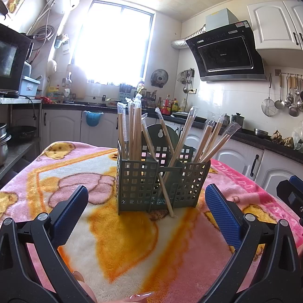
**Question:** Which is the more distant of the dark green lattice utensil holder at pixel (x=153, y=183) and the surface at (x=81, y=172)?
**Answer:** That would be the surface at (x=81, y=172).

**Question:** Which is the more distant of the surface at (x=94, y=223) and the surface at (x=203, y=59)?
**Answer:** The surface at (x=203, y=59).

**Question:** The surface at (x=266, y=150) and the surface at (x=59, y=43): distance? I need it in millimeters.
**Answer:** I'd say 2266 mm.

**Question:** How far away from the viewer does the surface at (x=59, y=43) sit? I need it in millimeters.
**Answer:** The depth is 1114 mm.

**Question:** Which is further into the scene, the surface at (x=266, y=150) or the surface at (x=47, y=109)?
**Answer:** The surface at (x=47, y=109) is the farther one.

